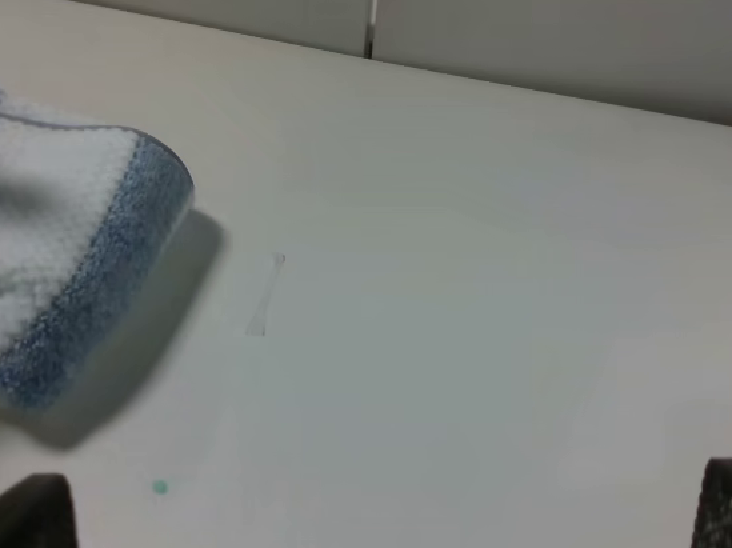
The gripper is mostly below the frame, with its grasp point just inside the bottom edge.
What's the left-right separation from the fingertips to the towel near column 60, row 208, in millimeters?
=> 158 mm left
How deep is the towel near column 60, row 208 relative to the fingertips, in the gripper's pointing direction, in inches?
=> ~12.4 in
